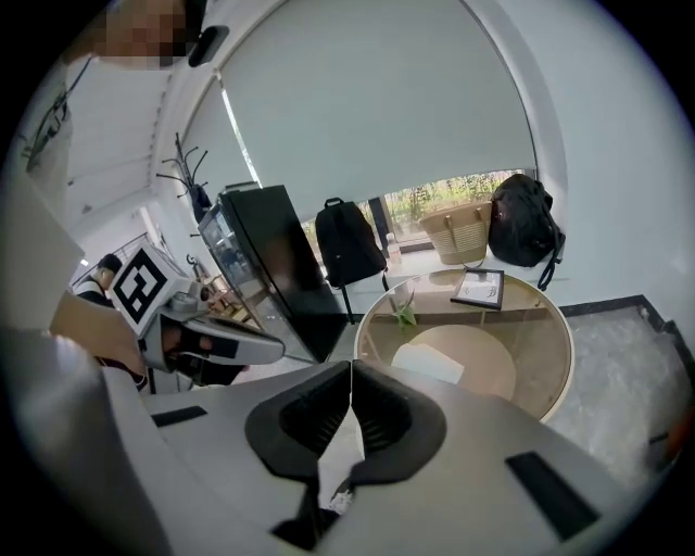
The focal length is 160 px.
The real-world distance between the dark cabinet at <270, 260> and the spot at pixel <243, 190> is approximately 38 cm.
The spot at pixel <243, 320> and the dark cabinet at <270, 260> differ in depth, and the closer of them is the dark cabinet at <270, 260>.
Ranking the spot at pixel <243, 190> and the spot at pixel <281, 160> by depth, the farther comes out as the spot at pixel <281, 160>.
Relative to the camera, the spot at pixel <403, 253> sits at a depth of 116 cm.
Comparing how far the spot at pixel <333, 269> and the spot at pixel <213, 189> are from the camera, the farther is the spot at pixel <213, 189>.
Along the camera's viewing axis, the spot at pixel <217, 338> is 13 cm out.
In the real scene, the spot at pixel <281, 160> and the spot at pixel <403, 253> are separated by 117 cm, point to point.
